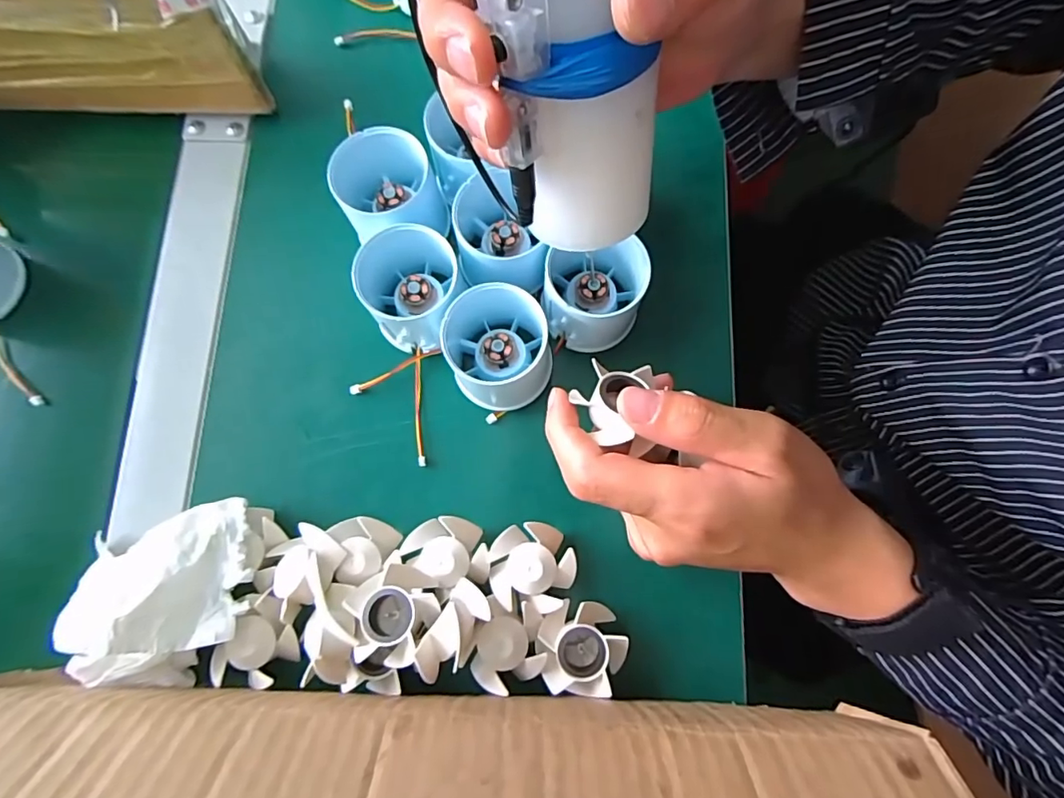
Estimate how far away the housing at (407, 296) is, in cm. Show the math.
Endpoints: (407, 224), (407, 353)
Physical size ~ 6.9 cm
Size in the image = 353 - 224 = 129 px
Focal length ~ 530 px
Distance from the camera = focal length * physical size / size in the image = 530 * 6.9 / 129 = 28.3 cm
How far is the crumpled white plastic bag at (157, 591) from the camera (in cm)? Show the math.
Endpoints: (67, 673), (245, 500)
Physical size ~ 11.7 cm
Size in the image = sqrt((245 - 67)**2 + (673 - 500)**2) = 248 px
Distance from the camera = focal length * physical size / size in the image = 530 * 11.7 / 248 = 25.0 cm
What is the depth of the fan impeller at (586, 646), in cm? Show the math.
Endpoints: (585, 601), (585, 697)
Physical size ~ 4.7 cm
Size in the image = 697 - 601 = 96 px
Distance from the camera = focal length * physical size / size in the image = 530 * 4.7 / 96 = 25.9 cm
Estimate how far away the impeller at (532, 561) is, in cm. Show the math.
Endpoints: (489, 583), (573, 549)
Physical size ~ 4.6 cm
Size in the image = sqrt((573 - 489)**2 + (583 - 549)**2) = 91 px
Distance from the camera = focal length * physical size / size in the image = 530 * 4.6 / 91 = 26.8 cm
